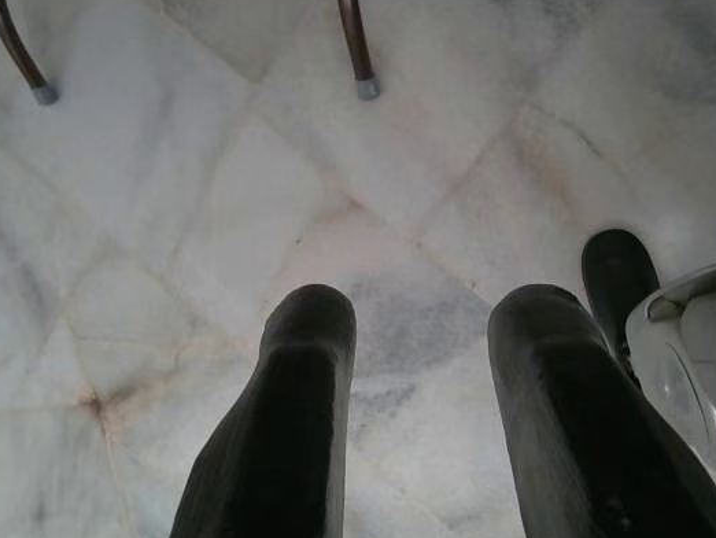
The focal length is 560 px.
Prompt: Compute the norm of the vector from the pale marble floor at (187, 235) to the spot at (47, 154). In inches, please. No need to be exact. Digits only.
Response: 9

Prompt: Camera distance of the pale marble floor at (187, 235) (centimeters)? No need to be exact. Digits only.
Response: 71

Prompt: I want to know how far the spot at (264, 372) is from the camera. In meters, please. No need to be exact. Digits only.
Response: 0.09

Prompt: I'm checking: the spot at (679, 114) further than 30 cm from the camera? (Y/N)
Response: Y

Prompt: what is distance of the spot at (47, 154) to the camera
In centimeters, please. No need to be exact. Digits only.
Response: 76

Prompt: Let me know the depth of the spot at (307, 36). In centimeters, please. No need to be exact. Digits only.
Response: 65

